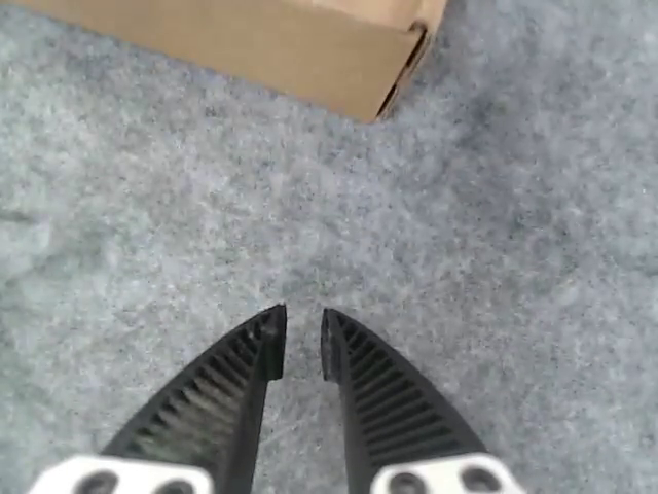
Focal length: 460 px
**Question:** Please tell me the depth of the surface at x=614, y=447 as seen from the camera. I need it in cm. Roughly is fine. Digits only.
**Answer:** 16

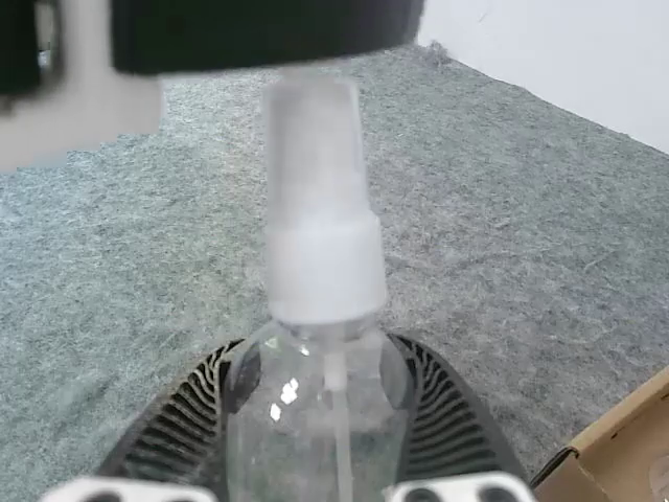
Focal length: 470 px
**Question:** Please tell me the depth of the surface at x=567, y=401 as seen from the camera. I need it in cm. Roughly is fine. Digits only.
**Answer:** 29

